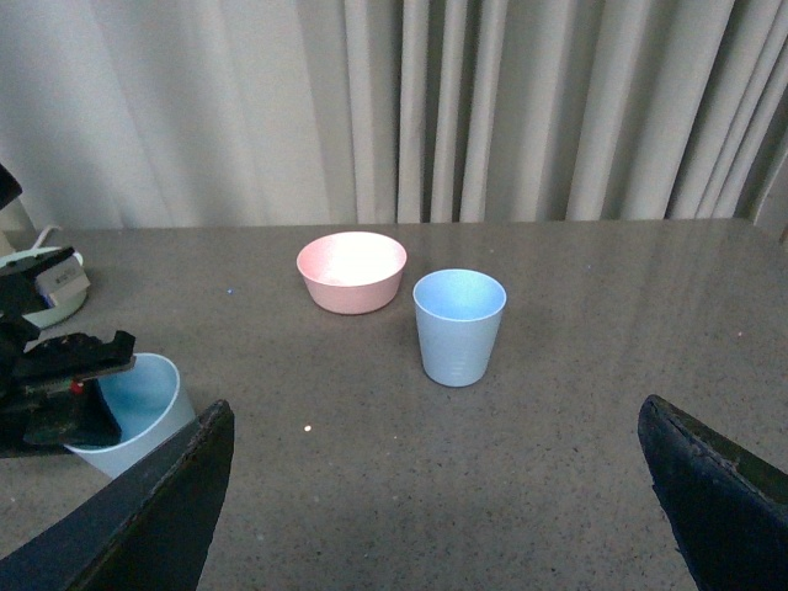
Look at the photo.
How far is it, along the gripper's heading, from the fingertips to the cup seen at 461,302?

310 millimeters more.

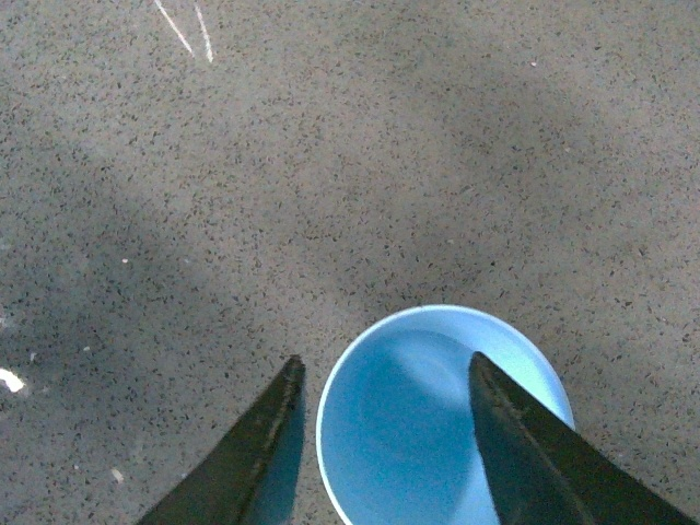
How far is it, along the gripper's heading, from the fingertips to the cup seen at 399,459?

54 millimeters more.

